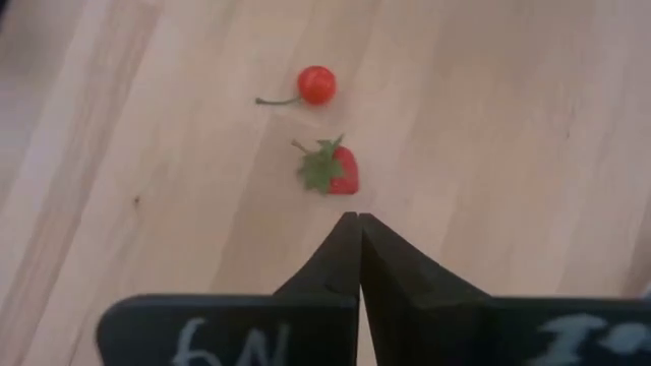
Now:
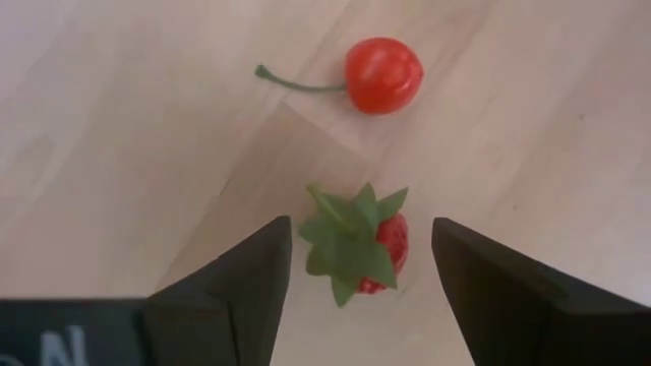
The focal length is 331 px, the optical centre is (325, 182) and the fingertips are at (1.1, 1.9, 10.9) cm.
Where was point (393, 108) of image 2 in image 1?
[327, 98]
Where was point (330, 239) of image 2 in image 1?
[313, 171]
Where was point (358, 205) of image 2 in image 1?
[323, 149]
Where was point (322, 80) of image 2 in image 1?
[289, 96]
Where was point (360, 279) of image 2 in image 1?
[330, 179]
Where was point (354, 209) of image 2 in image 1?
[322, 152]
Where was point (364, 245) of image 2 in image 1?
[328, 164]
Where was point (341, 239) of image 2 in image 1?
[317, 166]
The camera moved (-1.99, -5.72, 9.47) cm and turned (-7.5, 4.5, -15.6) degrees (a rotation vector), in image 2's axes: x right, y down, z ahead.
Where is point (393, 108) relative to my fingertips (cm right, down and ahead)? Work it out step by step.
Match in image 1: (327, 98)
Lens distortion: small
Without the rotation = (327, 98) rotated by (7.5, -4.5, 15.6) degrees = (330, 51)
Parallax in x = 330 − 393 = -63 px
Pixels from centre = 330 − 325 = 5 px
Depth = (focal length × move right − pixels from centre × move ahead) ÷ parallax = (331 × (-1.99) − 5 × 9.47) ÷ (-63) = (-658.69 − 47.35) ÷ (-63) = -706.04 ÷ (-63) = 11.2 cm
Right of the camera = (x − centre x) × depth ÷ focal length = (393 − 325) × 11.2 ÷ 331 = 2.3 cm
Down from the camera = (y − centre y) × depth ÷ focal length = (108 − 182) × 11.2 ÷ 331 = -2.5 cm
From the fingertips = (right, down, depth) − fingertips = (2.3, -2.5, 11.2) − (1.1, 1.9, 10.9) = (1.2, -4.4, 0.3) cm
Would closing now pinch that exact spot? no
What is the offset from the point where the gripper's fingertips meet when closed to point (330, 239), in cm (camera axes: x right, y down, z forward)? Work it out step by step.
Match in image 1: (313, 171)
Lens distortion: small
Without the rotation = (313, 171) rotated by (7.5, -4.5, 15.6) degrees = (296, 121)
Parallax in y = 121 − 239 = -118 px
Pixels from centre = 121 − 182 = -61 px
Depth = (focal length × move down − pixels from centre × move ahead) ÷ parallax = (331 × (-5.72) − (-61) × 9.47) ÷ (-118) = (-1893.32 − (-577.67)) ÷ (-118) = -1315.65 ÷ (-118) = 11.1 cm
Right of the camera = (x − centre x) × depth ÷ focal length = (330 − 325) × 11.1 ÷ 331 = 0.2 cm
Down from the camera = (y − centre y) × depth ÷ focal length = (239 − 182) × 11.1 ÷ 331 = 1.9 cm
From the fingertips = (right, down, depth) − fingertips = (0.2, 1.9, 11.1) − (1.1, 1.9, 10.9) = (-0.9, 0.0, 0.2) cm
Would closing now pinch that exact spot? yes
